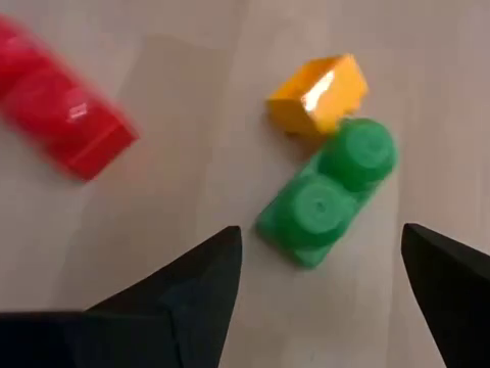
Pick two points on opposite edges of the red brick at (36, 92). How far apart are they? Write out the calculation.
Real span ≈ 2.7 cm
Edge pixels: (11, 122), (62, 64)
Apparent span = √((62 - 11)² + (122 - 64)²) = 77 px
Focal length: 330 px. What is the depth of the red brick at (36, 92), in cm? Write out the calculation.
Depth = focal length · real span / apparent span = 330 · 2.7 / 77 = 11.6 cm
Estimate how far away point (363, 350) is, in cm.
14.4
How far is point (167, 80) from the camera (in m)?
0.164
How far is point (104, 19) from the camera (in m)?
0.168
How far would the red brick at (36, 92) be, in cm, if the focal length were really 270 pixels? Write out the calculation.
Depth = focal length · real span / apparent span = 270 · 2.7 / 77 = 9.5 cm
